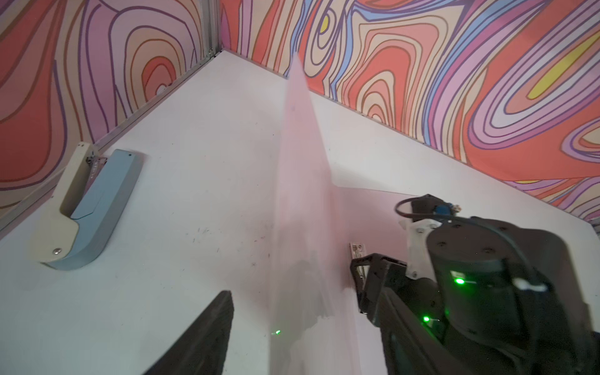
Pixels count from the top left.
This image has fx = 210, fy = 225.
When pixel <236, 121> and pixel <331, 130> are compared by distance to the camera, the closer is pixel <236, 121>.
In the comparison between pixel <354, 268> and pixel <529, 36>, the closer to the camera is pixel <354, 268>.
Looking through the camera, pixel <490, 68> is about 45 centimetres away.
